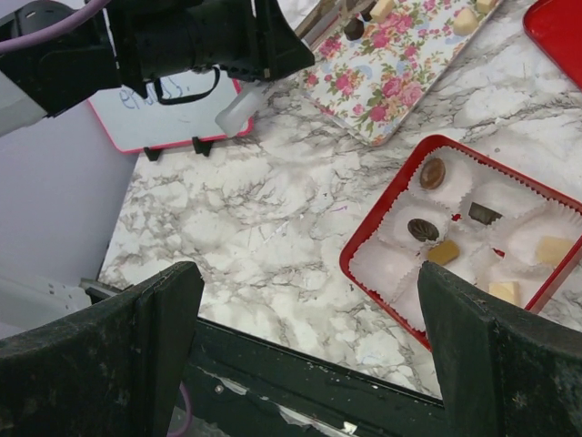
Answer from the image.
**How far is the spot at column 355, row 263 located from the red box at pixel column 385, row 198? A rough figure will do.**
3 in

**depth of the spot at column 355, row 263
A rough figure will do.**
18 in

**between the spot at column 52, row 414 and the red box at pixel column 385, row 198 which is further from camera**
The red box at pixel column 385, row 198

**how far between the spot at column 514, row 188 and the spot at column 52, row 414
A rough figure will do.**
17 in

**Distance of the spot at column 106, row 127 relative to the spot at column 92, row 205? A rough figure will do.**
7 in

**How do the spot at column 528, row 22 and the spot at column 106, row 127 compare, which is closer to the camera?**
The spot at column 528, row 22

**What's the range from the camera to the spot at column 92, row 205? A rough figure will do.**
34 in

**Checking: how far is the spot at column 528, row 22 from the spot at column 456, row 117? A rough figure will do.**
5 in

